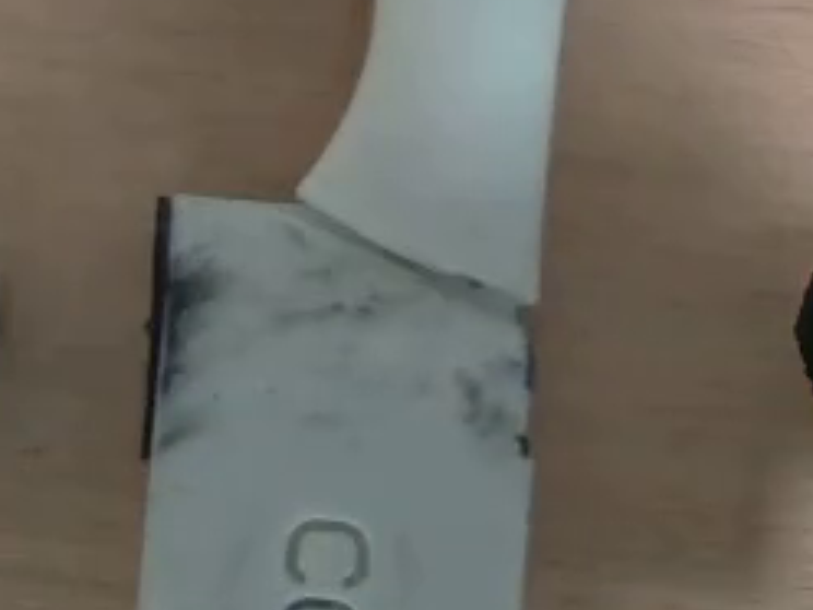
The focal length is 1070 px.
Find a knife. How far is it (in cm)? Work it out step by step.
Location: (339, 595)
Edges: (156, 292), (531, 331)
Apparent size = √((531 - 156)² + (331 - 292)²) = 377 px
Physical size ≈ 4.5 cm
Distance from the camera = focal length × physical size / apparent size = 1070 × 4.5 / 377 = 12.8 cm
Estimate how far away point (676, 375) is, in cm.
15.3
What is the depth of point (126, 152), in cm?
15.1
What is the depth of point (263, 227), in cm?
12.8
